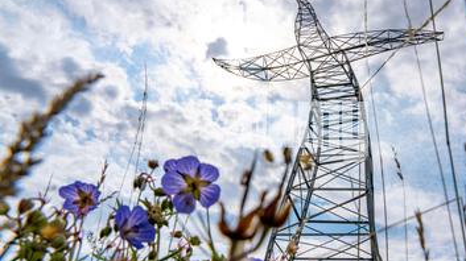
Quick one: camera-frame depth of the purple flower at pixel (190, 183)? 34.5 cm.
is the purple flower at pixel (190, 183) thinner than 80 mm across Yep.
